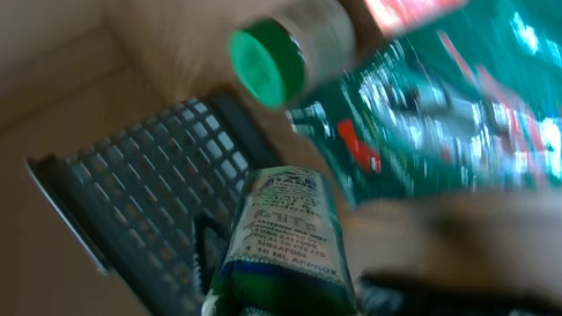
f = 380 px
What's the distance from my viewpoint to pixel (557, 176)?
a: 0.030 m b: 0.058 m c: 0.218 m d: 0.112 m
c: 0.218 m
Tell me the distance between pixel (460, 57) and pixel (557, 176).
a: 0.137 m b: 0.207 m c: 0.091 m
c: 0.091 m
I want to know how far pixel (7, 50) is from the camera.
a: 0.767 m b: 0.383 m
a: 0.767 m
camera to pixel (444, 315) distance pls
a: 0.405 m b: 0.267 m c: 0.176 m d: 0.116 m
a: 0.405 m
